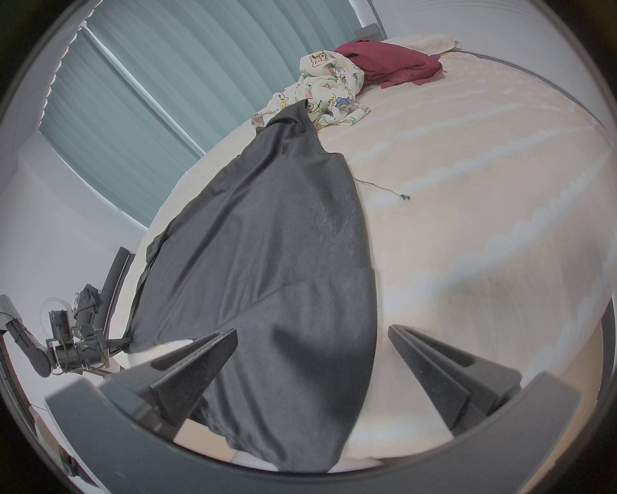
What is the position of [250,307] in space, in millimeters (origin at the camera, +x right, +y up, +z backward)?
(-47, -49, -128)

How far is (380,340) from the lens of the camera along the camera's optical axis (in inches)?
3.31

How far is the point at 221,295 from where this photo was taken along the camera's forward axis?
16.0 cm

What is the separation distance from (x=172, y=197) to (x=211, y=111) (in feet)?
2.870

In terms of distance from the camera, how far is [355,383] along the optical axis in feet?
0.242

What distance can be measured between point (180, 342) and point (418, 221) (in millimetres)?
280

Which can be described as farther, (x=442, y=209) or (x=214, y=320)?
(x=214, y=320)

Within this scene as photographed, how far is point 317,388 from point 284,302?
6.1 cm

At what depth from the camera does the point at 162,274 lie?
0.942ft

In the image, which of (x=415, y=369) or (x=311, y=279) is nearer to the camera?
(x=415, y=369)

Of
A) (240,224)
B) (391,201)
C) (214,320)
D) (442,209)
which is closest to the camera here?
(442,209)

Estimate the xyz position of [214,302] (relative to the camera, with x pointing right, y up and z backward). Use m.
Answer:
(-0.101, -0.059, -0.160)

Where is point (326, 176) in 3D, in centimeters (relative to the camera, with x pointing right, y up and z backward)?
(2.0, 7.4, -16.4)

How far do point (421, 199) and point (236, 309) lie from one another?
0.598 ft

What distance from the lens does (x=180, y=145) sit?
1.203 meters

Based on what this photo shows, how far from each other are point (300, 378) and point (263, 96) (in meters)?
1.699

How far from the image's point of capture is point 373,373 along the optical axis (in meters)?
0.076

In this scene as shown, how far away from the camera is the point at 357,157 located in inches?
6.85

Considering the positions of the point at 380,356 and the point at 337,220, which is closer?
the point at 380,356

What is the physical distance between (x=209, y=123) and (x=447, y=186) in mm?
1788

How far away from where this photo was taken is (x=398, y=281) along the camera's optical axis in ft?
0.313

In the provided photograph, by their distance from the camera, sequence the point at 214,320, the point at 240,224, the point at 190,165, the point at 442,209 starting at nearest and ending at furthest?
the point at 442,209
the point at 214,320
the point at 240,224
the point at 190,165

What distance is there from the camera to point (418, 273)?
9.2 centimetres
